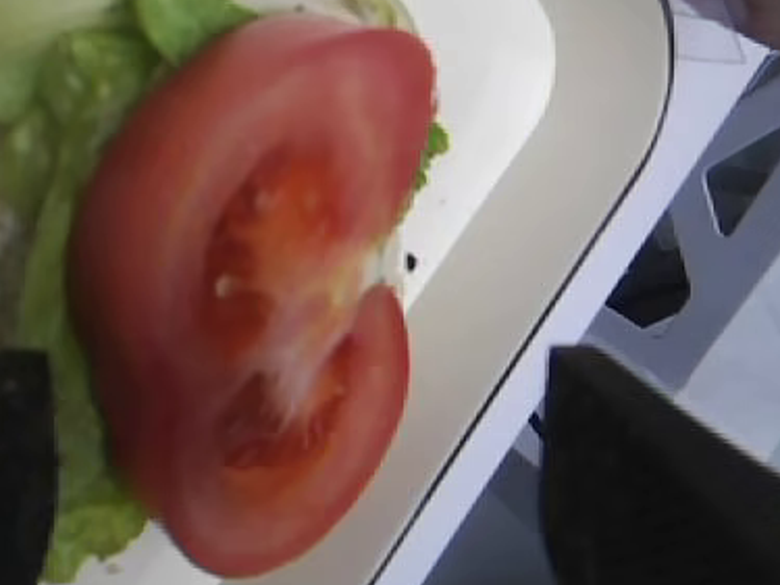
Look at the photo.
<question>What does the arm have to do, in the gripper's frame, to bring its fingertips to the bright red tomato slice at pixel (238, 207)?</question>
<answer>0.3 inches to the left, 0.7 inches up, 1.0 inches forward</answer>
